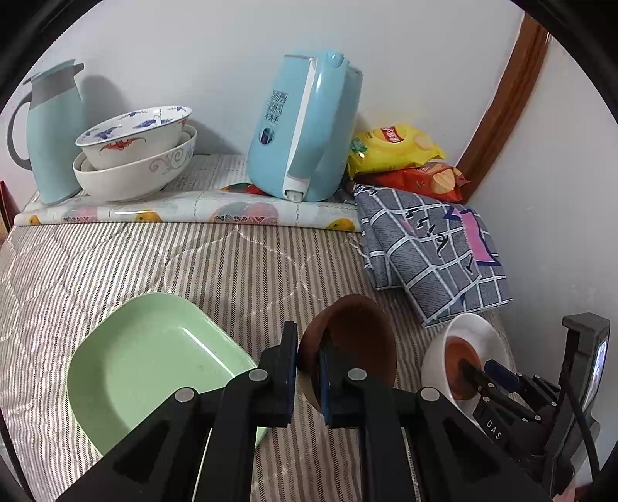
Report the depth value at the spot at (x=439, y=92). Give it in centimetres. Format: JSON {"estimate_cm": 32.4}
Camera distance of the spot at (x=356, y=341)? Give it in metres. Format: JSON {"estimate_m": 0.128}
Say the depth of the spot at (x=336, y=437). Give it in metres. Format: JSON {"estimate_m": 0.166}
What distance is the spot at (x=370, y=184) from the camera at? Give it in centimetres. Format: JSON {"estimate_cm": 37.3}
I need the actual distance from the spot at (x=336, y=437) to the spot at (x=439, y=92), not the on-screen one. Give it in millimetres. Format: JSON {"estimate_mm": 583}
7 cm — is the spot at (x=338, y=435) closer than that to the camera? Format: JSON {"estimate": false}
